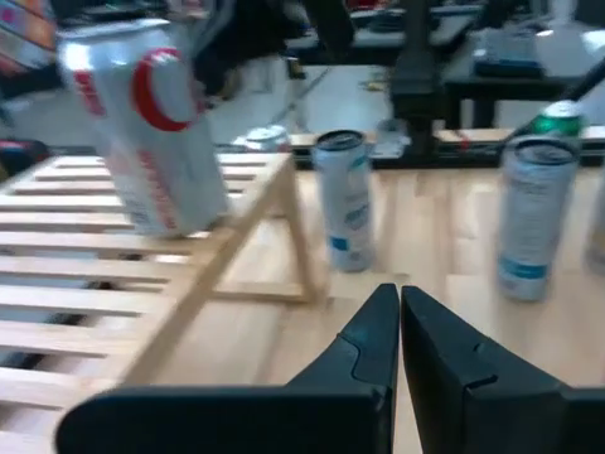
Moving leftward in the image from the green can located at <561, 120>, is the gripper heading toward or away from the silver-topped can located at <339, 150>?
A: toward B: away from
A
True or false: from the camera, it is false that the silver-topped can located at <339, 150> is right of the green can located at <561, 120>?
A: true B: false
A
